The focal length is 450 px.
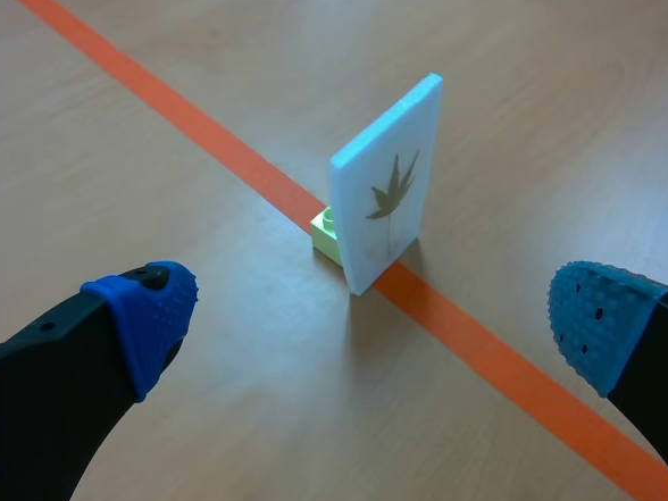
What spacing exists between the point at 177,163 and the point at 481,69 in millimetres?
207

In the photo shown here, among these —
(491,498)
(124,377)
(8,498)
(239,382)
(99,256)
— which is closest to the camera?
(8,498)

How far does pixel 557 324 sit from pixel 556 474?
0.326 feet

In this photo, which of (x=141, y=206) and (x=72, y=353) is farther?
(x=141, y=206)

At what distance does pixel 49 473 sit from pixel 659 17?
450 millimetres

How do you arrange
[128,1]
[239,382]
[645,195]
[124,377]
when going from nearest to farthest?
[124,377], [239,382], [645,195], [128,1]

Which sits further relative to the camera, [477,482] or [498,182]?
[498,182]

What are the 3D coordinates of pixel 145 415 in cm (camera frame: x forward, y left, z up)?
(18.1, 7.7, -6.8)

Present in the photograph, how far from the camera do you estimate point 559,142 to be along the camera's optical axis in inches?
10.48

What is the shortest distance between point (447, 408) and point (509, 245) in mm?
91

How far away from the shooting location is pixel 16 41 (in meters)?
0.312

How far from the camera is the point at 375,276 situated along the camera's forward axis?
0.213m

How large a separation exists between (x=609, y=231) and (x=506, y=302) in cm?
7.6

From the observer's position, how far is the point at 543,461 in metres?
0.172

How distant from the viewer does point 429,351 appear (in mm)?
196

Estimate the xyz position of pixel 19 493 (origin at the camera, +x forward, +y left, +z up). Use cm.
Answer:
(6.3, 4.5, -3.5)

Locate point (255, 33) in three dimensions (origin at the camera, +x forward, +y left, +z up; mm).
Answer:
(320, 56, 154)

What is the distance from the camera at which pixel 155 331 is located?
0.096 m

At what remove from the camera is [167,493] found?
6.52 inches

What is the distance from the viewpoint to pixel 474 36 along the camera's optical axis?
0.322 m

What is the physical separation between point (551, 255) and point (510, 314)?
0.043 metres

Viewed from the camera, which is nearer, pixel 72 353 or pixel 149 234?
pixel 72 353

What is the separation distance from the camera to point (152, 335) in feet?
0.313
